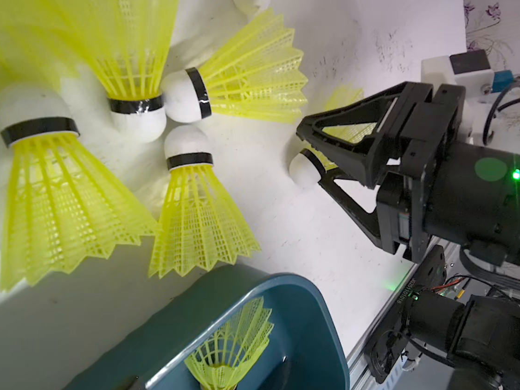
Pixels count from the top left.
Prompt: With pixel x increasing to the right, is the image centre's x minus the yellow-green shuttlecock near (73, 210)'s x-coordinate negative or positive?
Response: positive

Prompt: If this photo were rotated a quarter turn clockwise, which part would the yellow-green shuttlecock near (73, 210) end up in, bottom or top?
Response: top

